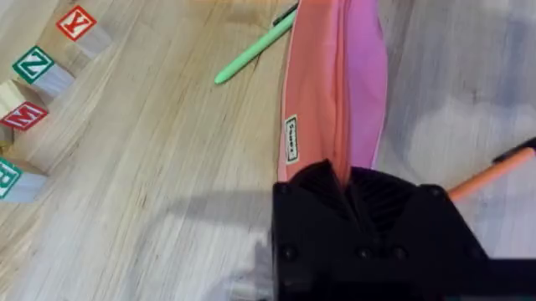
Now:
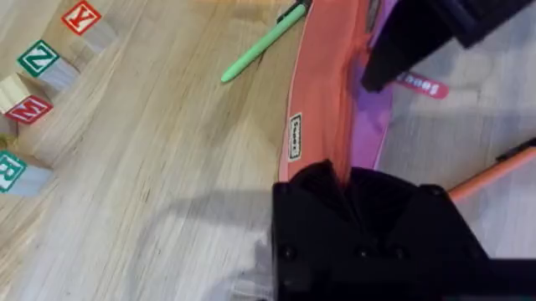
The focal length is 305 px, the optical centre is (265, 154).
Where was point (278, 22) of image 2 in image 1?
[274, 25]
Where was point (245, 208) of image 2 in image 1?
[243, 212]
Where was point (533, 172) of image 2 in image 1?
[530, 172]
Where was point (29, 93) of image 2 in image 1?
[24, 99]
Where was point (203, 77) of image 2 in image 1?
[199, 81]
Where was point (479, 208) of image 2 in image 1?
[477, 208]
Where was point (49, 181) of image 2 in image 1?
[45, 187]
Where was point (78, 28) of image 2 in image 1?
[73, 33]
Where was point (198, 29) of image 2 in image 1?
[193, 33]
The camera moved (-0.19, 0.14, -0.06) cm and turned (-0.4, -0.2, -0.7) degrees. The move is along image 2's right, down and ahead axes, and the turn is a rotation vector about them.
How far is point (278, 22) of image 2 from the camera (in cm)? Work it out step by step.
Same point in image 1: (274, 25)
Lens distortion: small
Corrected for the turn = (274, 25) rotated by (0.4, 0.2, 0.7) degrees = (277, 23)
Parallax in x = 277 − 278 = -1 px, too small to triangulate
Depth ≈ 31.1 cm
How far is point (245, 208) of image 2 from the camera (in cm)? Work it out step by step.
Same point in image 1: (243, 212)
Lens distortion: small
Corrected for the turn = (243, 212) rotated by (0.4, 0.2, 0.7) degrees = (243, 210)
Parallax in x = 243 − 245 = -2 px, too small to triangulate
Depth ≈ 27.0 cm
